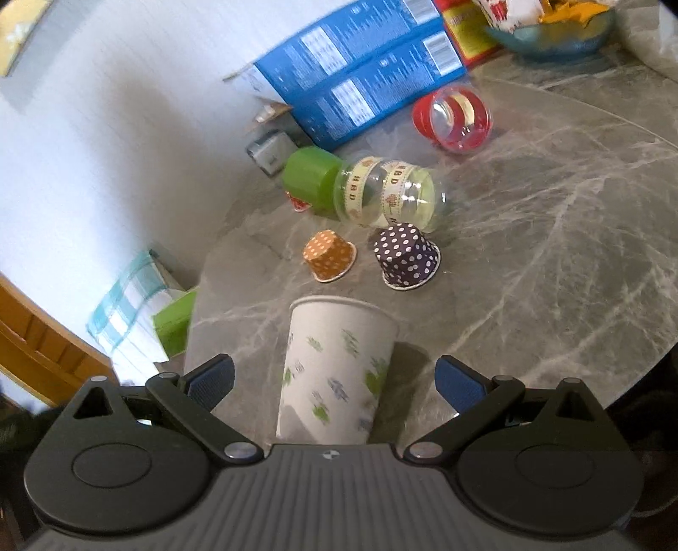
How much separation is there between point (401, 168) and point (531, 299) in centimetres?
14.0

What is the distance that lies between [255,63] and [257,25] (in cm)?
29.3

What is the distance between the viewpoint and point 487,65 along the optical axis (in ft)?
1.35

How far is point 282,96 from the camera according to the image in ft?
1.42

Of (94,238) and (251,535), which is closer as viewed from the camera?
(251,535)

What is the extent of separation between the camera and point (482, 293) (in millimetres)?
195

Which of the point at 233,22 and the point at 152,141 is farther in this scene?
the point at 152,141

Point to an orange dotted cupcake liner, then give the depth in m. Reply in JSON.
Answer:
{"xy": [329, 255], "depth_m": 0.284}

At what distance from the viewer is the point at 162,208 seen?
760 mm

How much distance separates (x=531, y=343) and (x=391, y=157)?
0.30 metres

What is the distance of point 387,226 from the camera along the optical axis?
0.26 m

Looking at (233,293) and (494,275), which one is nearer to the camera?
(494,275)

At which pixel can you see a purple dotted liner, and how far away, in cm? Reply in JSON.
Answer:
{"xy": [407, 256], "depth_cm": 21.9}

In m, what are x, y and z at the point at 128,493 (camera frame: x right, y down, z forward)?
(-0.033, 0.033, 0.034)

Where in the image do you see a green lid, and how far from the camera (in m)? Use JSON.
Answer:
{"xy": [311, 174], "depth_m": 0.340}

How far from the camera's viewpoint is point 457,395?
0.11m

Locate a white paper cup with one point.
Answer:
(336, 373)

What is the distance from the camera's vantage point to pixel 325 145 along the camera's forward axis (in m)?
0.51

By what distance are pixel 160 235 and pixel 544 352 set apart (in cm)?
92.9

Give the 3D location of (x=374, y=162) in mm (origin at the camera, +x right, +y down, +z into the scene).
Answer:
(32, -101, 249)

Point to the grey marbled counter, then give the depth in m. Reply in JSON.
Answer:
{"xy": [529, 263], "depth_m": 0.184}

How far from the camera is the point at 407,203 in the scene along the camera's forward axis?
9.08 inches
